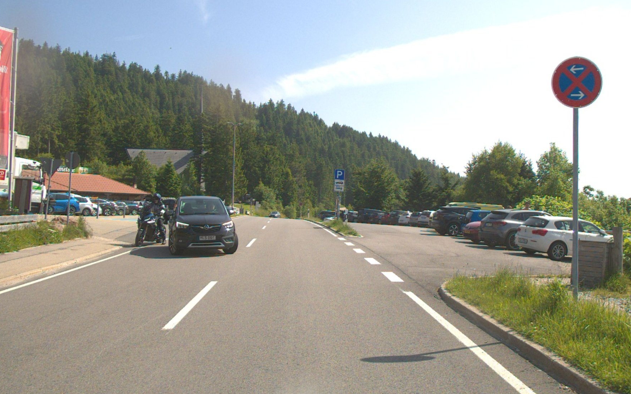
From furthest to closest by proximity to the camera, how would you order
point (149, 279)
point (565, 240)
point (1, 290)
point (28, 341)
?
point (565, 240) > point (149, 279) > point (1, 290) > point (28, 341)

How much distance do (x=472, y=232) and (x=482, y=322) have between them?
19053 millimetres

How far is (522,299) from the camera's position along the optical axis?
7.38 metres

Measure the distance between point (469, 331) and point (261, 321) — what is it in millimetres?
2597

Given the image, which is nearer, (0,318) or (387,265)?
(0,318)

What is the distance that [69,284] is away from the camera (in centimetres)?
1052

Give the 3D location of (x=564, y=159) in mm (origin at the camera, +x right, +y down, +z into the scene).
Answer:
(24190, -3480, 55657)

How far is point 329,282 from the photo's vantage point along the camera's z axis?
10715mm

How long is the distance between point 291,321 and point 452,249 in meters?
13.5

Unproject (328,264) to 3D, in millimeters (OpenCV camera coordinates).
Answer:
(321, 1540, 13668)

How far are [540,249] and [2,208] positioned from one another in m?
17.8

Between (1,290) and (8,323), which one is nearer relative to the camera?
(8,323)

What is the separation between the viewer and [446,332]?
22.7ft

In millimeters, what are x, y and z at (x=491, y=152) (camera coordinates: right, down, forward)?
(18117, -4314, 59173)

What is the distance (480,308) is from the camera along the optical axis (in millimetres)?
7718

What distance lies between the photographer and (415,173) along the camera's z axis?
3082 inches

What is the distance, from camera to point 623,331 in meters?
5.23

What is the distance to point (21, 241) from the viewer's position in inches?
638

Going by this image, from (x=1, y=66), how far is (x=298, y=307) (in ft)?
44.5

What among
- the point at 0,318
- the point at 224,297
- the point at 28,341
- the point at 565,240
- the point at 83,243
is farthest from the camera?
the point at 565,240

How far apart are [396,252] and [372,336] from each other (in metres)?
11.0

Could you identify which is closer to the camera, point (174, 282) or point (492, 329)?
point (492, 329)

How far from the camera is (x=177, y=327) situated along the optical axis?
694 centimetres
